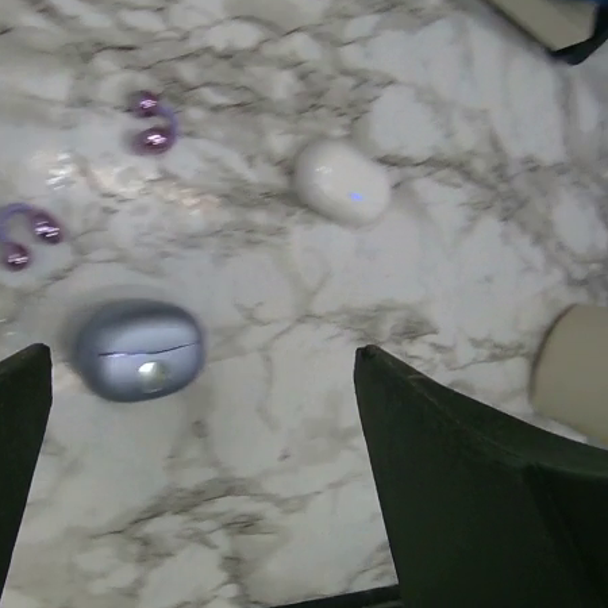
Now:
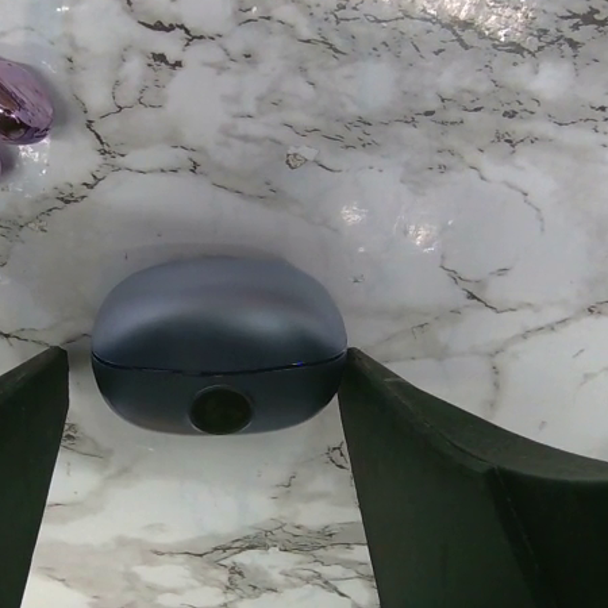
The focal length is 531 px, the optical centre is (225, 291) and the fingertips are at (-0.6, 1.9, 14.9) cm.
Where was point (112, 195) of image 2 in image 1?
[81, 274]
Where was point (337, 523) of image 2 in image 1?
[204, 481]
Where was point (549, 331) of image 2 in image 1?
[286, 334]
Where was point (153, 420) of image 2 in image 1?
[123, 386]
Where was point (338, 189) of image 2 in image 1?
[186, 267]
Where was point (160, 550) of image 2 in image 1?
[93, 534]
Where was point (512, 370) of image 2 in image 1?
[275, 358]
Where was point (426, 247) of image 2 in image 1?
[227, 294]
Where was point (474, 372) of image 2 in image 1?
[258, 361]
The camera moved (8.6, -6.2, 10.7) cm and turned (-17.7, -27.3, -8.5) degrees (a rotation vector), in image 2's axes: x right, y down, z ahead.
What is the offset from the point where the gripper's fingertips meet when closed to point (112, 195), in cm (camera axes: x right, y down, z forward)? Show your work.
In image 1: (81, 274)
Lens distortion: small
With the camera's turn undone = (81, 274) rotated by (17.7, 27.3, 8.5) degrees = (357, 98)
Shift in x = 357 - 112 = 245 px
Pixels from centre = 357 - 225 = 132 px
Depth = (focal length * move right - pixels from centre * move ahead) / shift = (531 * 8.6 - 132 * 10.7) / 245 = (4566.6 - 1412.4) / 245 = 3154.2 / 245 = 12.9 cm
Right of the camera = (x - centre x) * depth / focal length = (112 - 225) * 12.9 / 531 = -2.7 cm
Down from the camera = (y - centre y) * depth / focal length = (195 - 291) * 12.9 / 531 = -2.3 cm
From the fingertips = (right, down, depth) - fingertips = (-2.7, -2.3, 12.9) - (-0.6, 1.9, 14.9) = (-2.1, -4.2, -2.0) cm
Between the fingers? no
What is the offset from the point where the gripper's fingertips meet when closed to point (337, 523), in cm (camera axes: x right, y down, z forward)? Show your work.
In image 1: (204, 481)
Lens distortion: small
With the camera's turn undone = (204, 481) rotated by (17.7, 27.3, 8.5) degrees = (449, 330)
Shift in y = 330 - 523 = -193 px
Pixels from centre = 330 - 291 = 39 px
Depth = (focal length * move down - pixels from centre * move ahead) / shift = (531 * (-6.2) - 39 * 10.7) / (-193) = (-3292.2 - 417.3) / (-193) = -3709.5 / (-193) = 19.2 cm
Right of the camera = (x - centre x) * depth / focal length = (337 - 225) * 19.2 / 531 = 4.0 cm
Down from the camera = (y - centre y) * depth / focal length = (523 - 291) * 19.2 / 531 = 8.4 cm
From the fingertips = (right, down, depth) - fingertips = (4.0, 8.4, 19.2) - (-0.6, 1.9, 14.9) = (4.6, 6.5, 4.3) cm
Between the fingers? no
